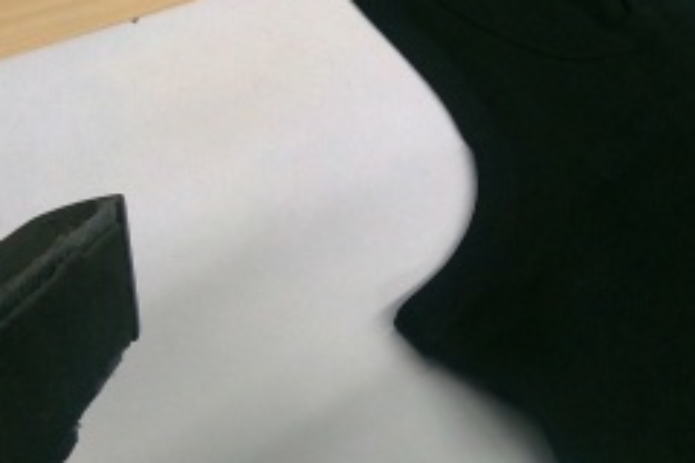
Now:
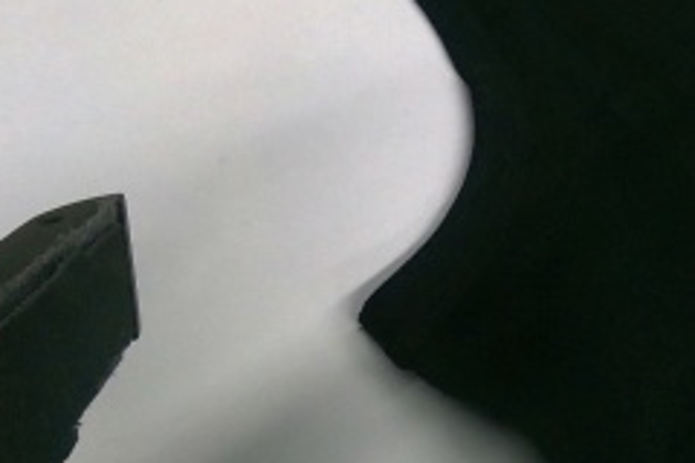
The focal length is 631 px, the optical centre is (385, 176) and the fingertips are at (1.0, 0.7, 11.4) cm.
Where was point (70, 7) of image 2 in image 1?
[174, 107]
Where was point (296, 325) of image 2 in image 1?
[339, 332]
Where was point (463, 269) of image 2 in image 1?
[471, 284]
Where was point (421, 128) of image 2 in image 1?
[437, 184]
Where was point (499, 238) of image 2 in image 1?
[498, 261]
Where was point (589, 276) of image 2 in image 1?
[568, 288]
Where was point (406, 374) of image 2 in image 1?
[430, 360]
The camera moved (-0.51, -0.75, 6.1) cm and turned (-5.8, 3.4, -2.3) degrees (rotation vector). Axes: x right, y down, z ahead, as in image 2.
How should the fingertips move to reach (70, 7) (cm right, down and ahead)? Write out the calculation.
Same point in image 1: (174, 107)
Lens distortion: small
Corrected for the turn = (174, 107) rotated by (5.8, -3.4, 2.3) degrees = (132, 30)
Disparity in x = 132 - 70 = 62 px
Pixels from centre = 132 - 385 = -253 px
Depth = (focal length · move right - pixels from centre · move ahead) / disparity = (631 · (-0.51) - (-253) · 6.1) / 62 = (-321.81 - (-1543.3)) / 62 = 1221.49 / 62 = 19.7 cm
Right of the camera = (x - centre x) · depth / focal length = (70 - 385) · 19.7 / 631 = -9.8 cm
Down from the camera = (y - centre y) · depth / focal length = (7 - 176) · 19.7 / 631 = -5.3 cm
From the fingertips = (right, down, depth) - fingertips = (-9.8, -5.3, 19.7) - (1.0, 0.7, 11.4) = (-10.8, -6.0, 8.3) cm
Would the fingertips close on that exact spot? no
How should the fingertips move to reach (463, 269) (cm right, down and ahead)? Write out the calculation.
Same point in image 1: (471, 284)
Lens distortion: small
Corrected for the turn = (471, 284) rotated by (5.8, -3.4, 2.3) degrees = (429, 221)
Disparity in y = 221 - 269 = -48 px
Pixels from centre = 221 - 176 = 45 px
Depth = (focal length · move down - pixels from centre · move ahead) / disparity = (631 · (-0.75) - 45 · 6.1) / (-48) = (-473.25 - 274.5) / (-48) = -747.75 / (-48) = 15.6 cm
Right of the camera = (x - centre x) · depth / focal length = (463 - 385) · 15.6 / 631 = 1.9 cm
Down from the camera = (y - centre y) · depth / focal length = (269 - 176) · 15.6 / 631 = 2.3 cm
From the fingertips = (right, down, depth) - fingertips = (1.9, 2.3, 15.6) - (1.0, 0.7, 11.4) = (0.9, 1.6, 4.2) cm
Would the fingertips close on that exact spot? no
